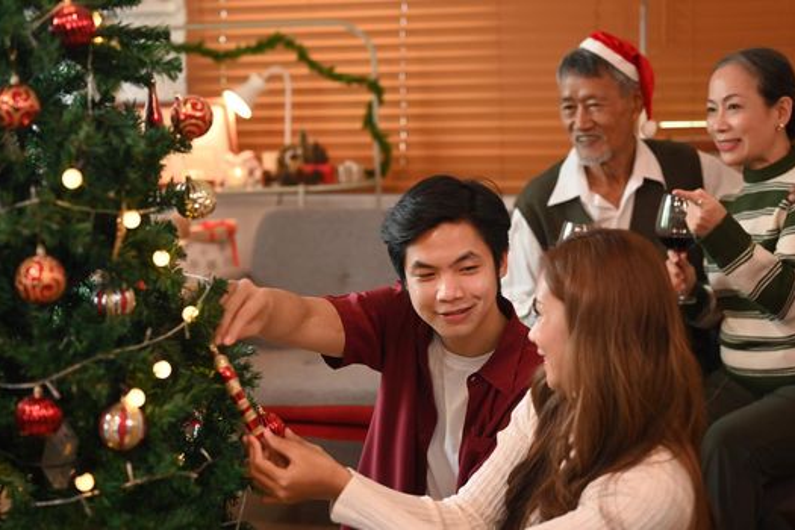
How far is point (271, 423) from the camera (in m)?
1.685
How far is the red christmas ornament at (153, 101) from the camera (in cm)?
158.5
